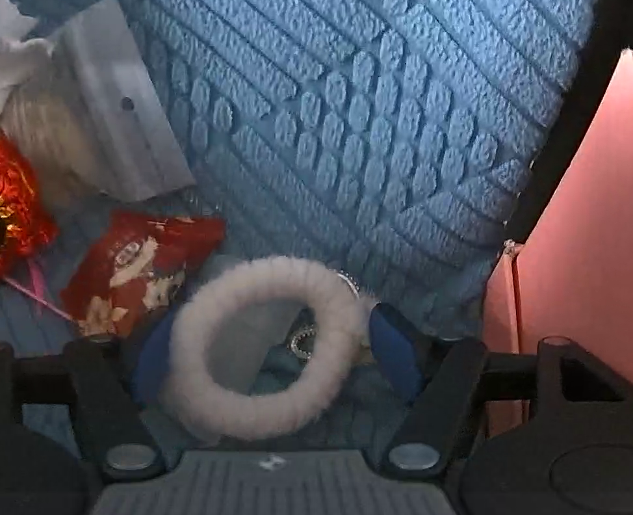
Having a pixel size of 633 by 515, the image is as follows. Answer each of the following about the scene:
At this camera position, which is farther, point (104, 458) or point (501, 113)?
point (501, 113)

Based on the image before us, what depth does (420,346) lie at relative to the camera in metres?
0.106

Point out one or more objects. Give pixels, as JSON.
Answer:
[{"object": "ring", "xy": [266, 346]}]

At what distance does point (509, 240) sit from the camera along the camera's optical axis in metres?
0.169

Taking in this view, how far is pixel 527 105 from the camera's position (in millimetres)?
130

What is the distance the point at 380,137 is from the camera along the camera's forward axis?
154mm

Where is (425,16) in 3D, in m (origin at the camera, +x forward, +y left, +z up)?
(0.119, -0.031, 0.065)

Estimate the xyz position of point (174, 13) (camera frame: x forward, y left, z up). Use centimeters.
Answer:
(13.8, 4.6, 7.9)

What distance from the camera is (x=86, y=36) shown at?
0.147m

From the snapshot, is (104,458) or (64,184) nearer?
(104,458)

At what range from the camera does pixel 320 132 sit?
162 mm

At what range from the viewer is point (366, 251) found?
0.609ft

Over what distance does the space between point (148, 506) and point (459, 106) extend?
13.2cm

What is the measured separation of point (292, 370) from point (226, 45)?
0.360 feet

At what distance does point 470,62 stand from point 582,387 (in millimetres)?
91

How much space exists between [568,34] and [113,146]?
6.45 inches

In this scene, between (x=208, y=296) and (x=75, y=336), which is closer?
(x=208, y=296)

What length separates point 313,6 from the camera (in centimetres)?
12.7
